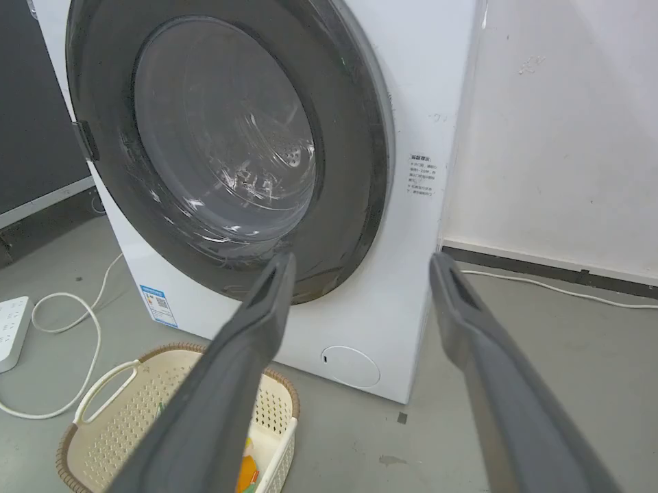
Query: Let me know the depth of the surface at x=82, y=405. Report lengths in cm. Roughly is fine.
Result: 49
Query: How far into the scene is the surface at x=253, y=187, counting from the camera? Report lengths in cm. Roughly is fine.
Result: 54
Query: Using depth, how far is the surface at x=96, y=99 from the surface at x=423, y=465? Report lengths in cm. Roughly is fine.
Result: 76
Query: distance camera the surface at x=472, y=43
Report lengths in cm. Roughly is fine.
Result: 30
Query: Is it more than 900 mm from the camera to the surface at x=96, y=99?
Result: no
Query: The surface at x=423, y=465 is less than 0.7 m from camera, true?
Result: yes
